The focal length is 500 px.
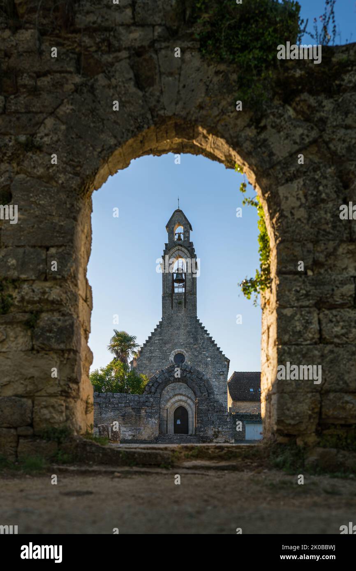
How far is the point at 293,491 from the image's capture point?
3531 millimetres

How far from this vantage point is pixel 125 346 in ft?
117

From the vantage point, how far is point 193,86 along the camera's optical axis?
545cm

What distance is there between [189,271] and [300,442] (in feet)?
97.5

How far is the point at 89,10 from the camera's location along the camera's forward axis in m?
5.52

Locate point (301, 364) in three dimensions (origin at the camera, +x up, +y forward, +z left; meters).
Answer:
(-0.76, 4.80, -1.18)

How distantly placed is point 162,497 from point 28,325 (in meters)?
2.40

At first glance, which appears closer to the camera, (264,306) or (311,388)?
(311,388)

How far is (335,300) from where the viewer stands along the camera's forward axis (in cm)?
493

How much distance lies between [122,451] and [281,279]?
7.41ft

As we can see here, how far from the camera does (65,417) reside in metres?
4.80

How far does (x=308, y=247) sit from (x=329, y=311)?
0.68 metres

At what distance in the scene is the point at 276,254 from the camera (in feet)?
16.9

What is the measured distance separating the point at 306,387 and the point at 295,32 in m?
3.79

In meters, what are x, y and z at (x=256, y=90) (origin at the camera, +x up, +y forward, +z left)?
(2.08, 5.35, -0.83)

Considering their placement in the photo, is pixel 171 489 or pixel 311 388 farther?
pixel 311 388

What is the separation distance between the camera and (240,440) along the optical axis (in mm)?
24938

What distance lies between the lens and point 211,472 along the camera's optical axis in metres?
4.48

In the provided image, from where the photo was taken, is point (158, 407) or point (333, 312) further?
point (158, 407)

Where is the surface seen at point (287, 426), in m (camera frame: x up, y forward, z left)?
(-1.32, 4.71, -1.03)

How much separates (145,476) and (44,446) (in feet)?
3.56
